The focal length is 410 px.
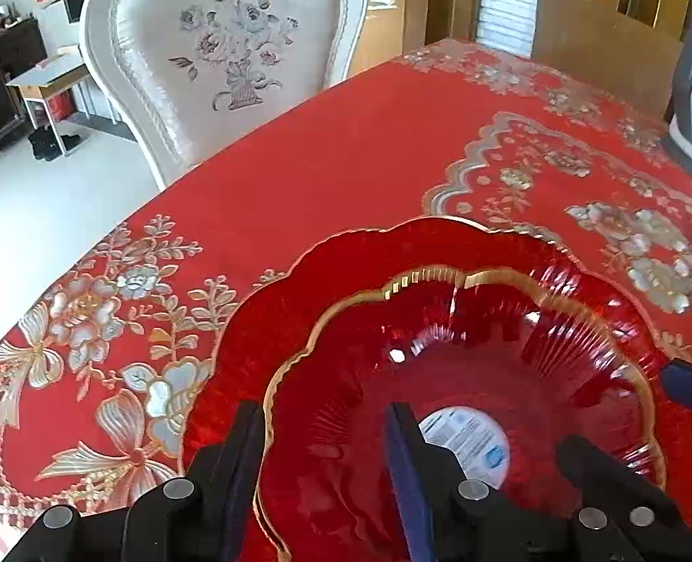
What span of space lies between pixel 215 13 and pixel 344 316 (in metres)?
0.599

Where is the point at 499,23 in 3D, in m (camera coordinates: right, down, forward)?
(0.396, -0.663, 0.850)

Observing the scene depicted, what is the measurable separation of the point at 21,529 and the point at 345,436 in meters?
0.158

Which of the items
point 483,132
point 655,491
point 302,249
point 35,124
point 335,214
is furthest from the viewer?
point 35,124

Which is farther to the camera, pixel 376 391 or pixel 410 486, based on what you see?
pixel 376 391

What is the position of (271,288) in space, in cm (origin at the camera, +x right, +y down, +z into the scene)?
(-2.8, 0.3, 15.5)

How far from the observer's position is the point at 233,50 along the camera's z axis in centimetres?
57.8

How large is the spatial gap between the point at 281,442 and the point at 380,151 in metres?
0.244

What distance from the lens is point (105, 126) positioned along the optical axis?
1959mm

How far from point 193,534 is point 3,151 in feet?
10.201

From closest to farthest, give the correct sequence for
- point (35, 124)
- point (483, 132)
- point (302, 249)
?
point (302, 249) → point (483, 132) → point (35, 124)

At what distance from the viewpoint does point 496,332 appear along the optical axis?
0.580 ft

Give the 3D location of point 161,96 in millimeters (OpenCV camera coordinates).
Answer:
(-283, -298, 555)

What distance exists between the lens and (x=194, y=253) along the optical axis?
23.4 centimetres

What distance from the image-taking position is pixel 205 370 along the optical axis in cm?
18.1

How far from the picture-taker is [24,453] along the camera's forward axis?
14.2cm

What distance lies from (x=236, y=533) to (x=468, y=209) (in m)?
0.245

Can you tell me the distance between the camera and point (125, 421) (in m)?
0.160

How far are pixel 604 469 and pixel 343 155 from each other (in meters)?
0.273

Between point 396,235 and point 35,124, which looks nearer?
point 396,235

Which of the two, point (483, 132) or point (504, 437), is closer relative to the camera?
point (504, 437)

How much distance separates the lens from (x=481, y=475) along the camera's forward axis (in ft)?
0.477

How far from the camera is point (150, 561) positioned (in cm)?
5.1
